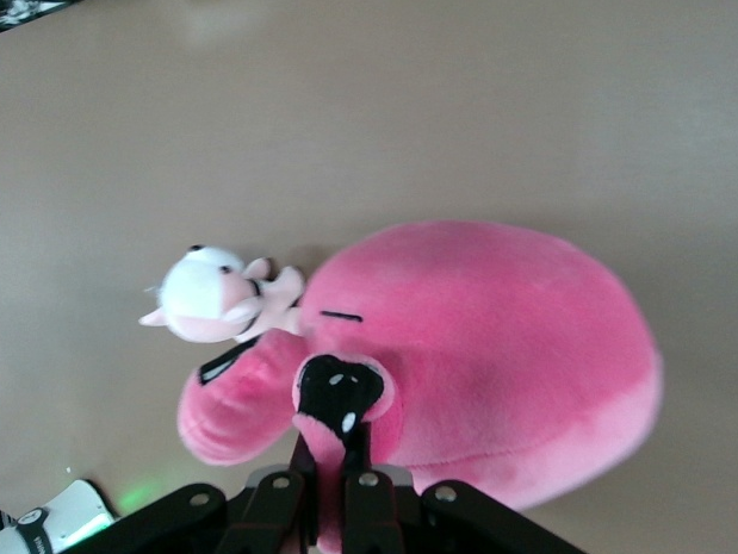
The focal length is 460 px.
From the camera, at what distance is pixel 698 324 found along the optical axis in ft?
1.355

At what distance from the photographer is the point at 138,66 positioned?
0.701 m

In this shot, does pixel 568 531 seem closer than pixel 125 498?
Yes

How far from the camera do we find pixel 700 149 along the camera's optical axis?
388 millimetres

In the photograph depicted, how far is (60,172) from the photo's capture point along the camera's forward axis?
859 mm

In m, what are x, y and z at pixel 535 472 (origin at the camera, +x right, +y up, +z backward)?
(0.062, -0.072, -0.170)

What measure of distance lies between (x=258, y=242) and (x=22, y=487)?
1151mm

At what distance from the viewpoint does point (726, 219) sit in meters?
0.389

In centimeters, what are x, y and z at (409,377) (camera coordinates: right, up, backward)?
(1.4, -3.6, -16.5)

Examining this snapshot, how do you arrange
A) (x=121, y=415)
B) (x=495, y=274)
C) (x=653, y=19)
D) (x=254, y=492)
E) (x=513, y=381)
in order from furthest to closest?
1. (x=121, y=415)
2. (x=653, y=19)
3. (x=495, y=274)
4. (x=513, y=381)
5. (x=254, y=492)

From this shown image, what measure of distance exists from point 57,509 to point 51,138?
0.750 m

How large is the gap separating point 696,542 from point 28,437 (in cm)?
137.9

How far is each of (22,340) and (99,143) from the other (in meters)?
0.586

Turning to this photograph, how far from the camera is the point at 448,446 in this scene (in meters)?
0.163

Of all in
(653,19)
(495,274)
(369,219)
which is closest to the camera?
(495,274)

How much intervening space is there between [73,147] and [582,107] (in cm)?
83.7

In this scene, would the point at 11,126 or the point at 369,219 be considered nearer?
the point at 369,219

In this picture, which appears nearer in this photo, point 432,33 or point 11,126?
point 432,33

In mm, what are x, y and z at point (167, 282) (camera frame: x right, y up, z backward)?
(-223, -7, -508)

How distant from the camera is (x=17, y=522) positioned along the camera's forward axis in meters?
0.918

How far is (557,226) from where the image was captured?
17.88 inches

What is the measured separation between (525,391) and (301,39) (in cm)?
52.6

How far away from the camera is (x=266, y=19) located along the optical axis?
57.4cm
